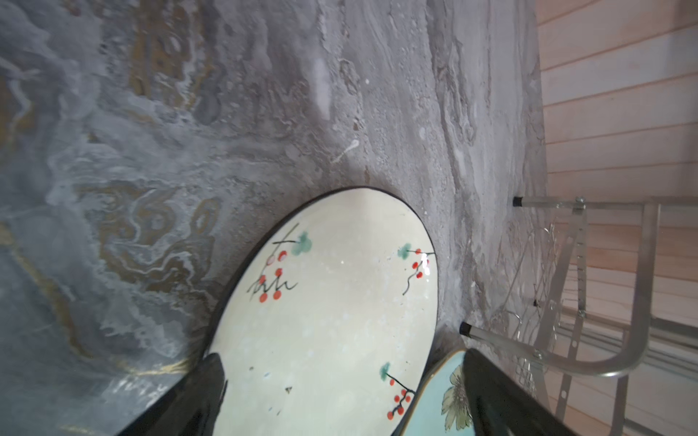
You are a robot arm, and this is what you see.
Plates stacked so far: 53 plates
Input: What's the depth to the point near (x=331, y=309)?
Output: 0.166 metres
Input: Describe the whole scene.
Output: A cream round item decorated with red berries and dark stems lies on a grey marbled surface, with part of a pale blue-green item beside it. A metal wire rack stands to the right in front of a pale pinkish panelled wall. Dark, blurry gripper fingers show at the bottom edge.
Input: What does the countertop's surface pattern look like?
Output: It has a swirling marbled pattern in grey and white with some brownish patches.
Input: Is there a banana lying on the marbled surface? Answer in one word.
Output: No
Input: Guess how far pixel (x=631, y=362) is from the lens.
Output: 0.217 metres
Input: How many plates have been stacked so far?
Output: So far, 53 plates have been stacked.
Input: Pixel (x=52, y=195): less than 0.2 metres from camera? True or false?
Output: true
